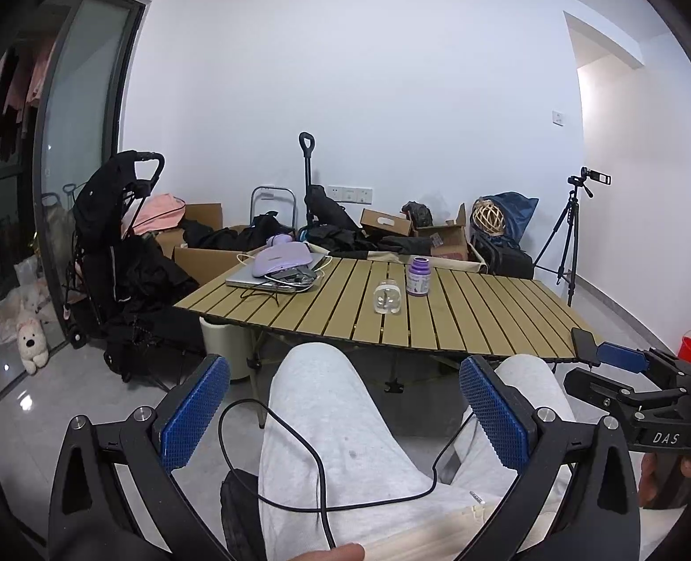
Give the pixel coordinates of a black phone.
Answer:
(585, 343)

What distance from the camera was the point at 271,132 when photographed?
4.809 ft

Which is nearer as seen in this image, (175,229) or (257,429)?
(257,429)

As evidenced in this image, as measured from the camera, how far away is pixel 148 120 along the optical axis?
133.2 cm

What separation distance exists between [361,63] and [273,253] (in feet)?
4.306

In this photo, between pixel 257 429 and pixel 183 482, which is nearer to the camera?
pixel 183 482

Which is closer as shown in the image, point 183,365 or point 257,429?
point 257,429

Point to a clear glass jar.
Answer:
(387,297)

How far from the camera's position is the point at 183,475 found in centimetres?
60.5

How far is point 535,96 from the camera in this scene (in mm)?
1128

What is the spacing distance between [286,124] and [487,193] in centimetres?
126.9

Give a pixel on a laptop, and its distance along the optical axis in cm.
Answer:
(245, 276), 78.1 cm

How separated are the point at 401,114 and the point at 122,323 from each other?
1.753 metres

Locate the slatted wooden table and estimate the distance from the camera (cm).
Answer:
(479, 314), 64.1 cm

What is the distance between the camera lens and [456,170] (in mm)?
1373

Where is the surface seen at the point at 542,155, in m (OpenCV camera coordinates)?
(1.237, -0.782, 1.240)

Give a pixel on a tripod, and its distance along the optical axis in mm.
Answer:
(567, 239), 1196 mm

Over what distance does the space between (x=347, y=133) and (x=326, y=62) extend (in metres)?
0.523

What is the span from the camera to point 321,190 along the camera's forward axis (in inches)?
52.90

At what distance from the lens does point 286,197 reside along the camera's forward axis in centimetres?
157.7

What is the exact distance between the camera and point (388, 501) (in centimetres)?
20.3

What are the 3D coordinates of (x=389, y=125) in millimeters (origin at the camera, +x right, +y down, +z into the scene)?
(251, -886, 1361)

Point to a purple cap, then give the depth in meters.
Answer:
(418, 277), 0.728 meters
